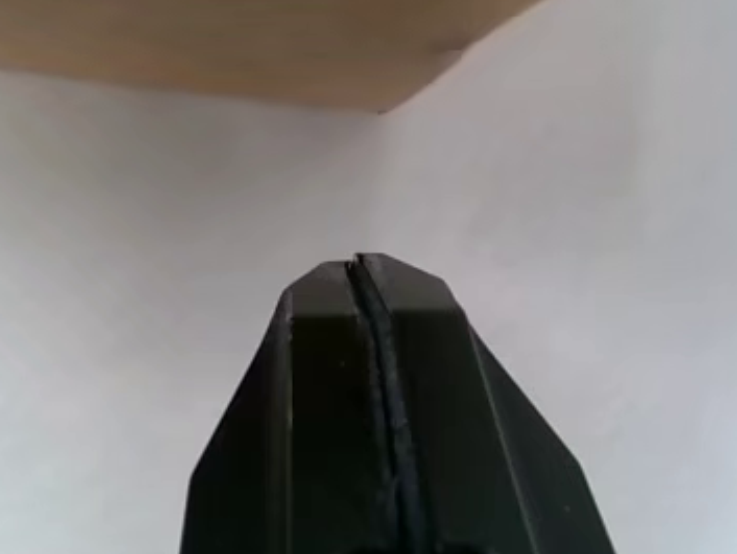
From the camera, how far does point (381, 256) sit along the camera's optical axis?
0.09 m

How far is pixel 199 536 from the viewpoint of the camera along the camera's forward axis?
0.06 metres

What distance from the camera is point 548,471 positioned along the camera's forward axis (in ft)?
0.22

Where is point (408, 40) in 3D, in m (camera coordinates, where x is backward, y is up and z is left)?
(-0.084, 0.024, -0.004)

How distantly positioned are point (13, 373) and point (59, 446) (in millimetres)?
12

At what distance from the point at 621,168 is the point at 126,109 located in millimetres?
77

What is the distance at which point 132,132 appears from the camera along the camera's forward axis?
11.6cm

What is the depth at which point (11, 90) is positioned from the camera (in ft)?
0.36

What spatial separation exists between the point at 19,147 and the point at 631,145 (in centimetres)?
9.4

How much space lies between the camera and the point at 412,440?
6.2 centimetres

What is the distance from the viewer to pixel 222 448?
2.68 inches

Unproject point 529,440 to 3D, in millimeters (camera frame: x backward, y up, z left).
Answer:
(-67, -13, -13)

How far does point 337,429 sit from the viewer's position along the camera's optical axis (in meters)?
0.06

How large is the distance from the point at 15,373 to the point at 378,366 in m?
0.07

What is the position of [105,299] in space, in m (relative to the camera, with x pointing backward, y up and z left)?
(-0.116, -0.003, 0.038)

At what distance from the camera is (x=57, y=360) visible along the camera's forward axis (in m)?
0.12
